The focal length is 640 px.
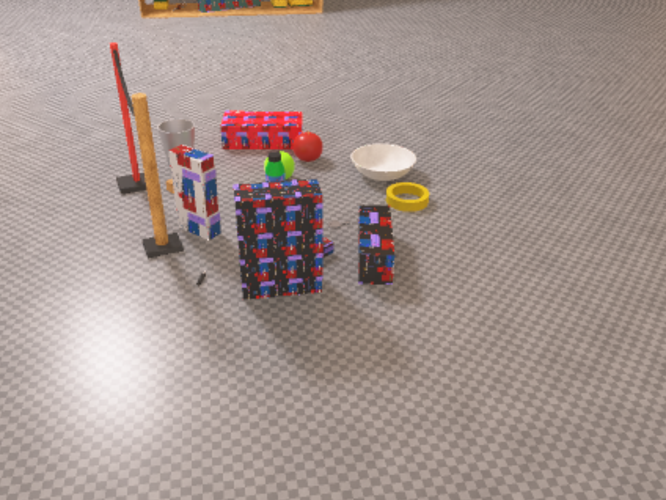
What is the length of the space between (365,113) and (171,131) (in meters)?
0.624

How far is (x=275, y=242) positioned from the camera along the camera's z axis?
114.4cm

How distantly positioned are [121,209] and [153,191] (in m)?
0.257

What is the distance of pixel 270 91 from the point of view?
2.144m

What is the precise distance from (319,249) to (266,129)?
26.20 inches

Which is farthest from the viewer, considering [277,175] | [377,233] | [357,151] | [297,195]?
[357,151]

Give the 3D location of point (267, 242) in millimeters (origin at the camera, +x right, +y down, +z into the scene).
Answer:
(-116, -13, 1141)

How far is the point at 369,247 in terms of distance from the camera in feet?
4.034

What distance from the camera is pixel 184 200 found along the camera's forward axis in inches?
53.38

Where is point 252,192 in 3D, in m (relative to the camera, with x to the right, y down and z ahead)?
(-0.140, -0.099, 1.111)

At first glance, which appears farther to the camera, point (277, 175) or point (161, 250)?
point (277, 175)

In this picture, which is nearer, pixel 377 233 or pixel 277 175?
pixel 377 233

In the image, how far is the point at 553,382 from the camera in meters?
1.030

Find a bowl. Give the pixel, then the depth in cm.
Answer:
(384,161), 168.4 cm

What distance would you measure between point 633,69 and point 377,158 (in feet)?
4.300

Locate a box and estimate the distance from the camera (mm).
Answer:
(280, 238), 1141 mm

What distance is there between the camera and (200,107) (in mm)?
2015

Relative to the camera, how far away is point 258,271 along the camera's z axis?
1.171 meters

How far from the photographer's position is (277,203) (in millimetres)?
1102
